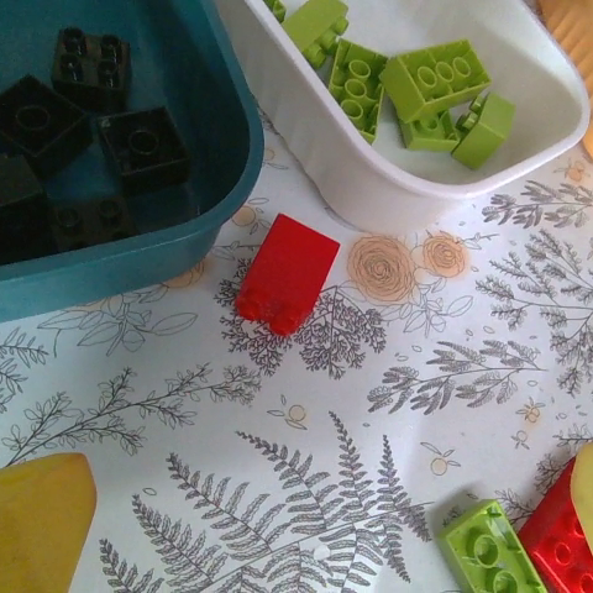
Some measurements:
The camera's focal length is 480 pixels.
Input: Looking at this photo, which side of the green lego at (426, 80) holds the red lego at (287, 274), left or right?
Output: Left.
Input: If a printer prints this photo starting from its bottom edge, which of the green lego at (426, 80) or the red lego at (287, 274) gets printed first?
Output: The red lego.
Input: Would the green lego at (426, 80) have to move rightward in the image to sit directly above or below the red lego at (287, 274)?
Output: No.
